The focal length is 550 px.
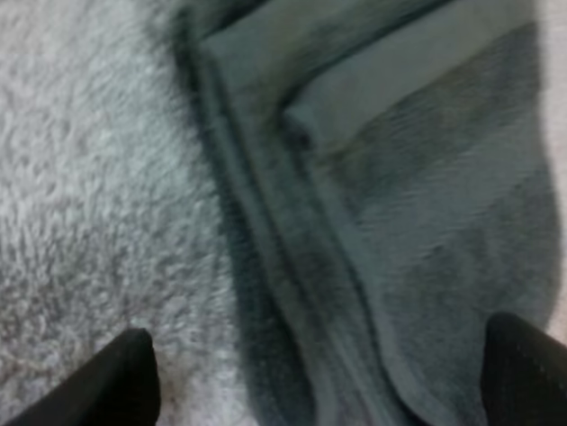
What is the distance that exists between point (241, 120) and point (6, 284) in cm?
7.6

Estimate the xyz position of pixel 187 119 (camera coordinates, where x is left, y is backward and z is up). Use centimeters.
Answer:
(2.6, -15.2, 2.6)

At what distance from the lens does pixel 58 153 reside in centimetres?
12.9

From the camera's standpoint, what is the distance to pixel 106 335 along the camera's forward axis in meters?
0.133

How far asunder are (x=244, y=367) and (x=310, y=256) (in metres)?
0.040

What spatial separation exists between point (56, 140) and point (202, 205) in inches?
1.64

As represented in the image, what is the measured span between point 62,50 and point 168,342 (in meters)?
0.076

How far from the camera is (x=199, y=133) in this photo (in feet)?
0.507

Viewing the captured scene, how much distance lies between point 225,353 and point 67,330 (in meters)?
0.046

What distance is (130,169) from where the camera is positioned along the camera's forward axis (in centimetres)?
14.1

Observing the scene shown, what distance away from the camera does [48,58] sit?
129 millimetres

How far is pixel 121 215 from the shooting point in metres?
0.138

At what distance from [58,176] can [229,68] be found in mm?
57

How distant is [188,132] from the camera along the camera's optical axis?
0.152m

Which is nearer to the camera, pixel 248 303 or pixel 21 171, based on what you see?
pixel 21 171

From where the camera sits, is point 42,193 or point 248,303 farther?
point 248,303

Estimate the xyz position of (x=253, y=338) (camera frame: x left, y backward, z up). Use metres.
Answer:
(0.009, -0.164, -0.037)

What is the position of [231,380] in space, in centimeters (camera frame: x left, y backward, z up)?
(1.5, -15.8, -4.8)

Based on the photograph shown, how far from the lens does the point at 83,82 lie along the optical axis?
5.27 inches

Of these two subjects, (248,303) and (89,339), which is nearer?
(89,339)

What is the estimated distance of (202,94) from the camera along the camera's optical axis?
0.509 ft
